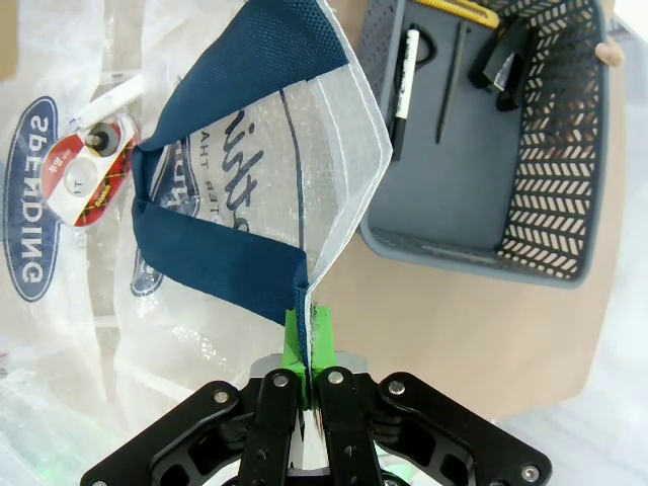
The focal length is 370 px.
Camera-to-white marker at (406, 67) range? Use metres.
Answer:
That's 0.327 meters.
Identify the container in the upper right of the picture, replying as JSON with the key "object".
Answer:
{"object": "grey plastic basket"}
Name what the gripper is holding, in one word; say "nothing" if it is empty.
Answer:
bag
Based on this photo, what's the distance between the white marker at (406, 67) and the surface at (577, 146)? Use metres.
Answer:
About 0.194 meters.
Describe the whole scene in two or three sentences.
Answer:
A black gripper with green fingertips is pinching the edge of a translucent bag with dark blue trim and printed lettering. To the right, a grey plastic basket on a tan surface holds a marker, a yellow-handled tool and a few dark items. On the left, a round red and white tape dispenser lies on clear plastic with a blue printed logo.
